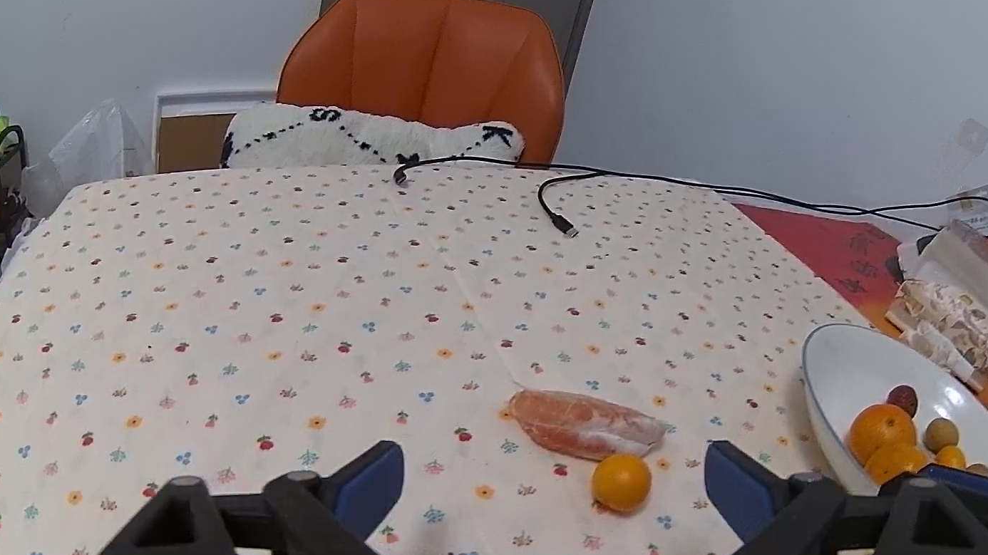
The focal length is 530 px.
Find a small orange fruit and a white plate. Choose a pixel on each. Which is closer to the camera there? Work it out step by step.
Small orange fruit: pixel (623, 478), depth ≈ 20.8 cm
White plate: pixel (852, 365), depth ≈ 33.3 cm
Depths: 20.8 < 33.3
Closer: small orange fruit
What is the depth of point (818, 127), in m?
0.961
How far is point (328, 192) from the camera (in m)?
0.390
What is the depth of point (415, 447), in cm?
21.8
